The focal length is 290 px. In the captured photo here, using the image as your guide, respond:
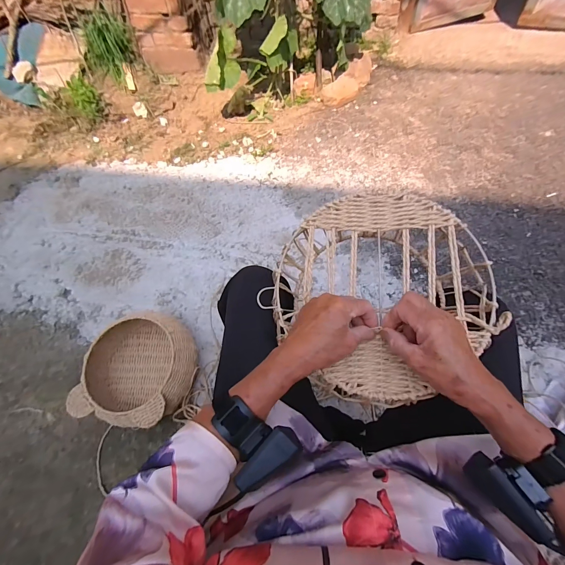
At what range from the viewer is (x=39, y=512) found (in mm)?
739

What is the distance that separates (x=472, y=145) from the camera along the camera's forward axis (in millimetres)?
1399

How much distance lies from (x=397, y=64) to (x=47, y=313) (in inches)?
86.93

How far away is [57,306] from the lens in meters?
1.038

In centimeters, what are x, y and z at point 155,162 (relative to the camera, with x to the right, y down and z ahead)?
(-62.5, -59.1, 144.8)

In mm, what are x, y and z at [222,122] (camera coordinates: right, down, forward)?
(-319, -851, 1568)

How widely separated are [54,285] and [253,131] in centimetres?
112.8

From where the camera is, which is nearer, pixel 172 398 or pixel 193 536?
pixel 193 536

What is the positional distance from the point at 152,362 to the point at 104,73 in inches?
77.33

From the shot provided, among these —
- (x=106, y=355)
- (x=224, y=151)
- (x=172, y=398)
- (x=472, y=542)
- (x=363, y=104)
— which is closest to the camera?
(x=472, y=542)

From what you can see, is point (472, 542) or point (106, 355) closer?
point (472, 542)

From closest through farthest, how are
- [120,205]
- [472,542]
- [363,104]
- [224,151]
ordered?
1. [472,542]
2. [120,205]
3. [224,151]
4. [363,104]

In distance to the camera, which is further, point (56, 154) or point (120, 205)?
point (56, 154)

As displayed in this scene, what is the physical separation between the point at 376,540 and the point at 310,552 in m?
0.056

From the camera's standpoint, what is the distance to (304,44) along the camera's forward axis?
190.7 centimetres

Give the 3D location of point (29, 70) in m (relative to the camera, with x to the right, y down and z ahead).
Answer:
(-1.589, -1.332, 1.852)

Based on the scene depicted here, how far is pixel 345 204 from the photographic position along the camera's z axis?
435 millimetres

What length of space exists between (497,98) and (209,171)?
5.254ft

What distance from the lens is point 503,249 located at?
1080 millimetres

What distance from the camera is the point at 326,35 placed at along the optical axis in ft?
5.441

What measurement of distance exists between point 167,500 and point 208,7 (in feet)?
8.184

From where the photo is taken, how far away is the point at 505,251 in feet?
3.534

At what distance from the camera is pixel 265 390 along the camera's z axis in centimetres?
29.8
